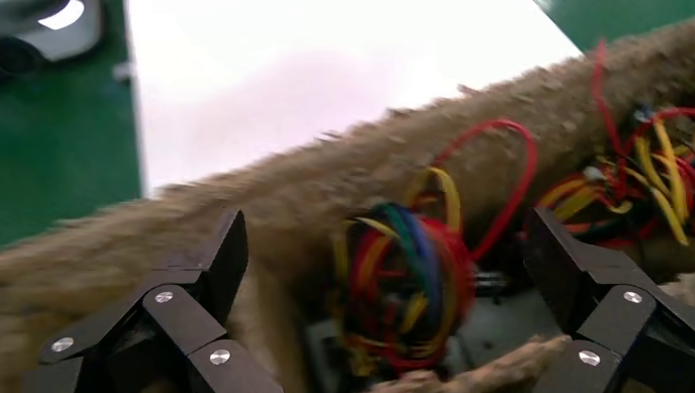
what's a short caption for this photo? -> gripper reaching toward bundled colourful wires
Check whether the distance from the camera to the point at x=497, y=331 is below 110 mm. -> nope
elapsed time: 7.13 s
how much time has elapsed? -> 7.13 s
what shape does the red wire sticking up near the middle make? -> it curves up and over in a rounded loop.
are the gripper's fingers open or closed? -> open
What's the length of the vector from the point at x=497, y=331 to pixel x=203, y=47, in mm? -> about 606 mm
